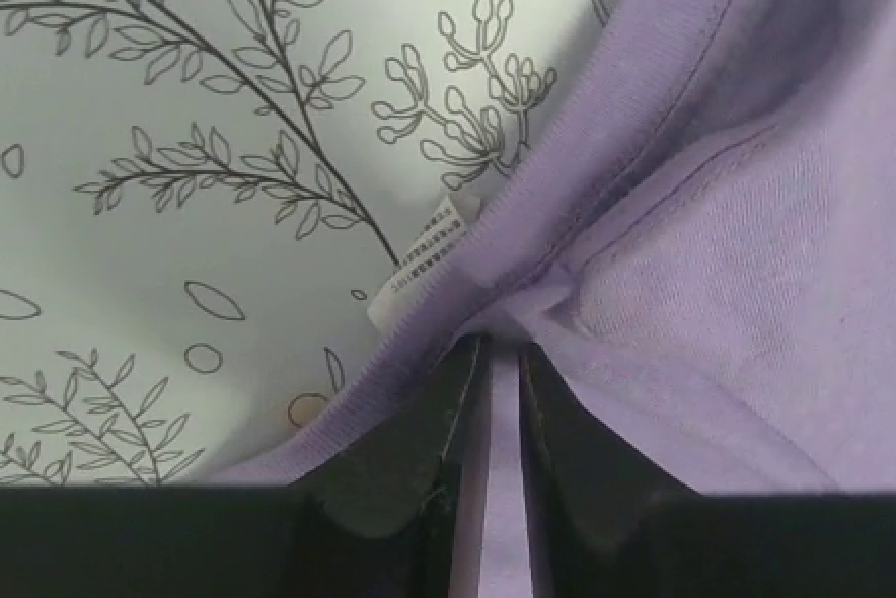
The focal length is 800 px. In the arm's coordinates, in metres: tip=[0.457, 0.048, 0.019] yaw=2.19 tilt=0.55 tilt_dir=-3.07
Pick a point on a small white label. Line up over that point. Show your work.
Small white label: at (424, 262)
Where the gripper would land: (489, 344)
Error right in the image ≈ -0.012 m
Error up in the image ≈ 0.020 m
Image right, in the arm's axes = (cos(yaw), sin(yaw)) = (cos(2.19), sin(2.19)) = (-0.580, 0.814)
Image up, in the arm's axes = (-sin(yaw), cos(yaw)) = (-0.814, -0.580)
Move = error right × image right + error up × image up = -0.012 × (-0.580, 0.814) + 0.020 × (-0.814, -0.580) = (-0.009, -0.021) m
Target = tip + move = (0.457, 0.048) + (-0.009, -0.021) = (0.448, 0.027) m
Length of the move = √((-0.009)² + (-0.021)²) = 0.023 m
Lined up to begin with (within 0.02 m)? 0.023 ≥ 0.02, so no
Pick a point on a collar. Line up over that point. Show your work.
Collar: at (684, 35)
Where the gripper would land: (489, 344)
Error right in the image ≈ 0.036 m
Error up in the image ≈ 0.057 m
Image right, in the arm's axes = (cos(yaw), sin(yaw)) = (cos(2.19), sin(2.19)) = (-0.580, 0.814)
Image up, in the arm's axes = (-sin(yaw), cos(yaw)) = (-0.814, -0.580)
Move = error right × image right + error up × image up = 0.036 × (-0.580, 0.814) + 0.057 × (-0.814, -0.580) = (-0.067, -0.004) m
Target = tip + move = (0.457, 0.048) + (-0.067, -0.004) = (0.390, 0.044) m
Length of the move = √((-0.067)² + (-0.004)²) = 0.067 m
Lined up to begin with (within 0.02 m)? 0.067 ≥ 0.02, so no
